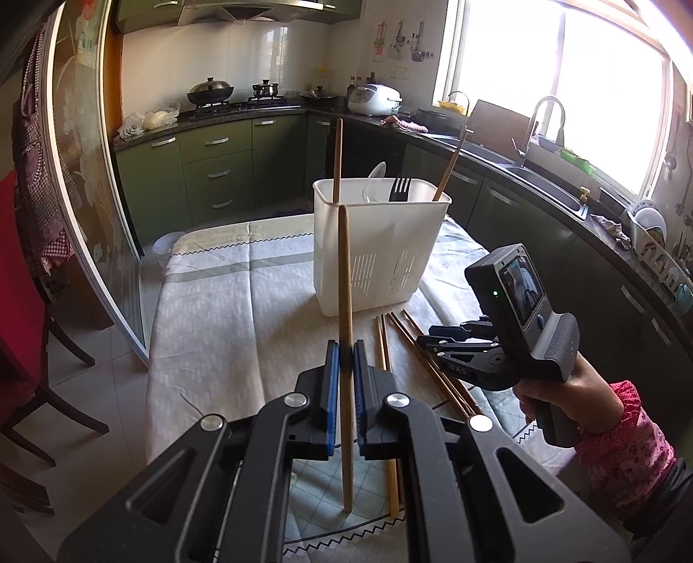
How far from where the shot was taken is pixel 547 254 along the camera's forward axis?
729mm

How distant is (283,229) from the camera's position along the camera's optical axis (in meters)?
0.480

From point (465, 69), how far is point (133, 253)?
2.404m

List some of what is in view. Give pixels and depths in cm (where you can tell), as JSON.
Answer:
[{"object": "pink sleeve", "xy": [624, 438]}, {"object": "wooden chopstick", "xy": [345, 277], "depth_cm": 13.0}, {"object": "white utensil holder", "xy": [381, 256], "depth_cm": 29.0}, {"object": "sink counter", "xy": [542, 191], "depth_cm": 71.8}]

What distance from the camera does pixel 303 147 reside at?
5.595 feet

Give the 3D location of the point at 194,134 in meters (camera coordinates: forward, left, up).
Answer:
(1.202, 0.879, 0.879)

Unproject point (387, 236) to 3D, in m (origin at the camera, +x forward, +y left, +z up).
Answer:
(0.271, -0.045, 0.049)

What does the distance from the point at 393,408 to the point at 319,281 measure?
24.1 centimetres

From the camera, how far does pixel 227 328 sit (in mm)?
307

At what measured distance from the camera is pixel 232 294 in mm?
350

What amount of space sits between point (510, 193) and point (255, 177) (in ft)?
5.050

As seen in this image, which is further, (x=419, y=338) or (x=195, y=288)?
(x=195, y=288)

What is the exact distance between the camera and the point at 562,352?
0.506 ft

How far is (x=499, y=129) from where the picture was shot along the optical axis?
107.8cm

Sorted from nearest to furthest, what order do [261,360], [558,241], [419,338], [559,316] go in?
[559,316]
[261,360]
[419,338]
[558,241]

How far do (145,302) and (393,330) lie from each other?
1433 mm

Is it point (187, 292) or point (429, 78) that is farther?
point (429, 78)

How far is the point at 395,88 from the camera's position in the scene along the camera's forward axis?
151.3cm
